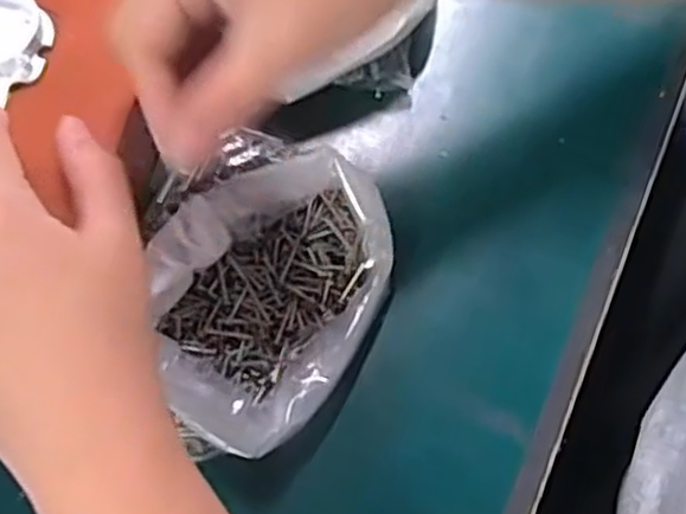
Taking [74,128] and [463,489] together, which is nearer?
[74,128]

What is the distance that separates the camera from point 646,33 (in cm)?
37.6

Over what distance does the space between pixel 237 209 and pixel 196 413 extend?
8.4 cm

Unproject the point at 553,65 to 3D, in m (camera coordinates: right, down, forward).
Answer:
(0.097, -0.088, 0.386)

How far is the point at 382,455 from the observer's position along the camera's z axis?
33.7 cm

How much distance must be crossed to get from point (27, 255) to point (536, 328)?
206 millimetres

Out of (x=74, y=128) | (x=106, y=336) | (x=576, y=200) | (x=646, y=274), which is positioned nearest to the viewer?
(x=106, y=336)

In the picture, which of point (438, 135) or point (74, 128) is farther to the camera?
point (438, 135)

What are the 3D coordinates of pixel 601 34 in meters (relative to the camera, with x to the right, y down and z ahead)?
(0.117, -0.100, 0.380)

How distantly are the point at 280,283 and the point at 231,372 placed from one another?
4.2 centimetres

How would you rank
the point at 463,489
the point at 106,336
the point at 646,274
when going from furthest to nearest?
the point at 646,274 > the point at 463,489 > the point at 106,336

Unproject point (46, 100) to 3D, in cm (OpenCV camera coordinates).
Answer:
(-10.7, -5.6, 30.3)

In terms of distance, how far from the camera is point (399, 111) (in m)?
0.388

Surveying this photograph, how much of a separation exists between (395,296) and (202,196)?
9.1 cm

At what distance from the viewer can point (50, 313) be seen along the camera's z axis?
0.245 m

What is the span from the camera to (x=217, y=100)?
0.261 metres

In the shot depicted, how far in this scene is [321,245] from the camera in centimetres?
35.1

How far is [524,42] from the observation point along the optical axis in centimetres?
38.8

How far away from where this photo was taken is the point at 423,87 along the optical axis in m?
0.389

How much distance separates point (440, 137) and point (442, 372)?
0.350 ft

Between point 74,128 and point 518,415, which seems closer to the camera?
point 74,128

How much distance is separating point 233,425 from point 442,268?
4.48 inches

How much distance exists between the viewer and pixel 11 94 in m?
0.305
